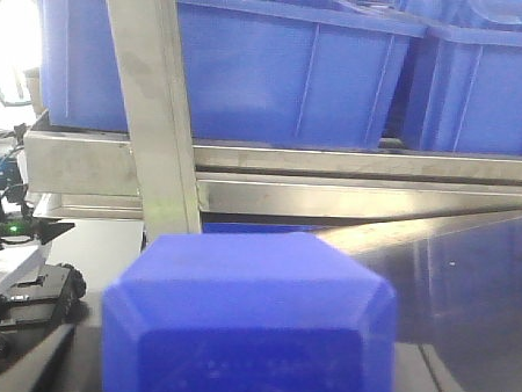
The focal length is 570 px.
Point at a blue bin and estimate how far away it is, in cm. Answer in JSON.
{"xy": [493, 92], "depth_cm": 69.9}
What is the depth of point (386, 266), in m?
0.587
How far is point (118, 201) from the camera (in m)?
0.683
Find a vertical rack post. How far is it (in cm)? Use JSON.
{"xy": [145, 26], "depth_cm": 55.4}
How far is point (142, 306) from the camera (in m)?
0.080
